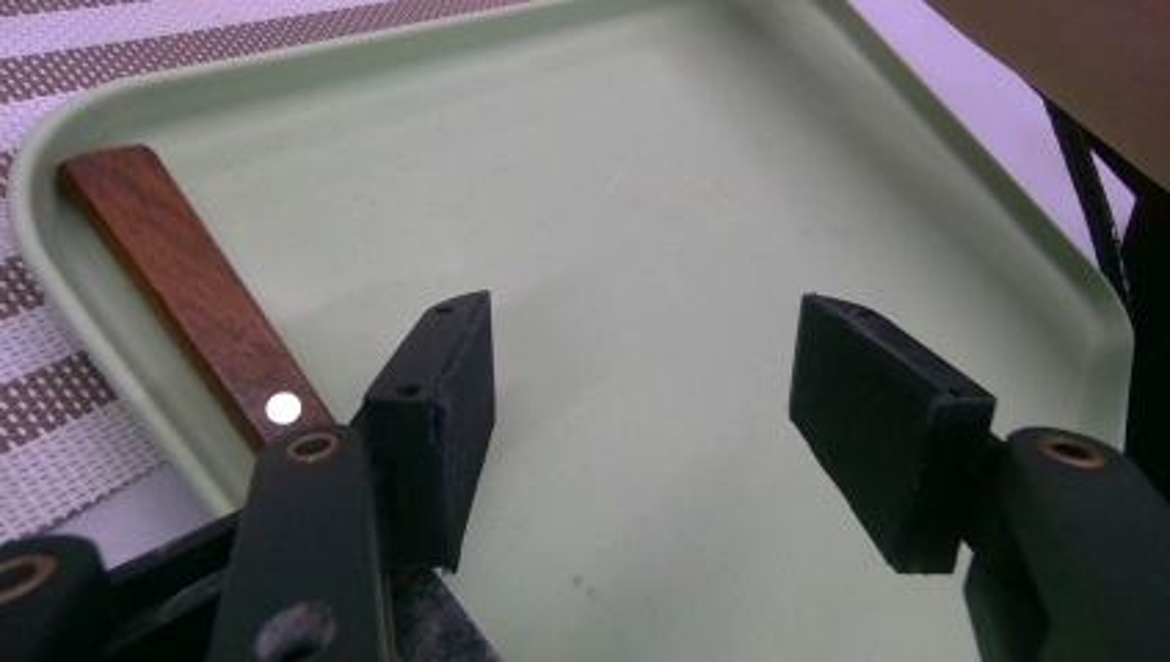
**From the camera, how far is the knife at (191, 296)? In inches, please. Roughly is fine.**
~4 inches

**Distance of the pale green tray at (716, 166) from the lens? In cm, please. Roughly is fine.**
~22 centimetres

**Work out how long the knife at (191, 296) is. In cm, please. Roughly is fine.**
~6 centimetres

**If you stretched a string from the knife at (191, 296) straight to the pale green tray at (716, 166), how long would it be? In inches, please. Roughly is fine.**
~7 inches

